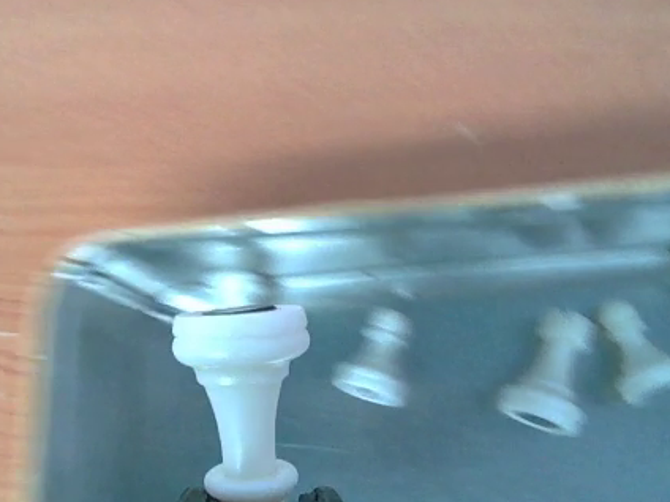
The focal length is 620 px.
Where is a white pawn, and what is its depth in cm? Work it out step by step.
Position in the image: (651, 371)
Edges: (626, 302), (658, 388)
Size in the image = √((658 − 626)² + (388 − 302)²) = 92 px
Real size ≈ 2.2 cm
Depth = focal length × real size ÷ size in the image = 620 × 2.2 ÷ 92 = 14.8 cm
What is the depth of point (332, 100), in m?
0.195
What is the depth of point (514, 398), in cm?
15.9
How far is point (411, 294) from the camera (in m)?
0.172
